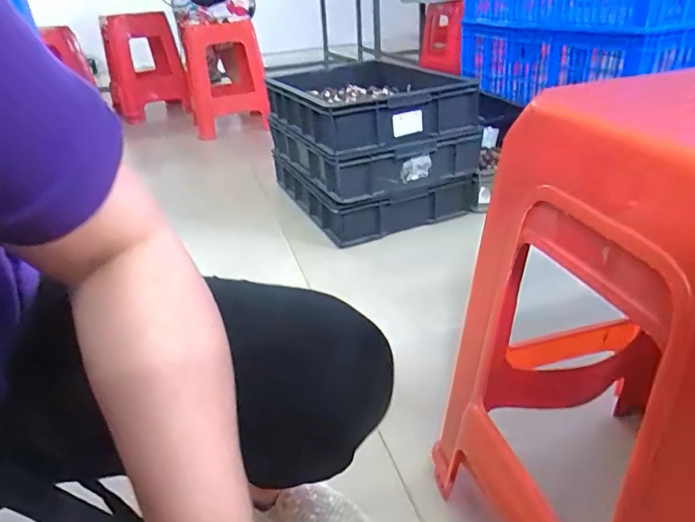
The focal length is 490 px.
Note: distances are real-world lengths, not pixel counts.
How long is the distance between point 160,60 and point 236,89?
1.144 feet

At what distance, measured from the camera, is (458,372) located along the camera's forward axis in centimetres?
63.4

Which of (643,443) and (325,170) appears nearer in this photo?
(643,443)

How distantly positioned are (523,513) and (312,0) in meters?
2.108

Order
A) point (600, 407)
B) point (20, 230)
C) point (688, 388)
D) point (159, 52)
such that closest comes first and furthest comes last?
point (20, 230) < point (688, 388) < point (600, 407) < point (159, 52)

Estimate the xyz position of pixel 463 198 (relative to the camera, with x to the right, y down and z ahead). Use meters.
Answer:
(0.306, -0.164, 1.284)

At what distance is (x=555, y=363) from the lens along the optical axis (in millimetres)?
621

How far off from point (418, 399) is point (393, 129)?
1.973 feet

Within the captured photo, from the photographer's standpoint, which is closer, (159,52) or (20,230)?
(20,230)

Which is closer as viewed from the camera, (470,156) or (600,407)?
(600,407)

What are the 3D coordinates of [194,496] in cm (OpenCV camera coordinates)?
(-7.2, 11.1, 22.9)

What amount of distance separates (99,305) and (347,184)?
0.909 metres

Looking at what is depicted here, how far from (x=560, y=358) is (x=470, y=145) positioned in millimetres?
714

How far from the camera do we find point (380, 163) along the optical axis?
1126 millimetres

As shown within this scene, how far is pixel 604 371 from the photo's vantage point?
1.994ft

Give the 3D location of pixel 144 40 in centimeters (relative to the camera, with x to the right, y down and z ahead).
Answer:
(-91.5, -99.3, 219.2)

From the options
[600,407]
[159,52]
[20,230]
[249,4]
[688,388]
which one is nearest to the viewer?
[20,230]

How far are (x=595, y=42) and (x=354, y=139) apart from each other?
758 mm

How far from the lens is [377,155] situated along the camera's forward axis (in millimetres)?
1109

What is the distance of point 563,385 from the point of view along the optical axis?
1.923 feet

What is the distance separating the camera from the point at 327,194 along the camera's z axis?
1.181 m

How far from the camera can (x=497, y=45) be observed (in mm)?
1606

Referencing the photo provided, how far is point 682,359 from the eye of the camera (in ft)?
0.870
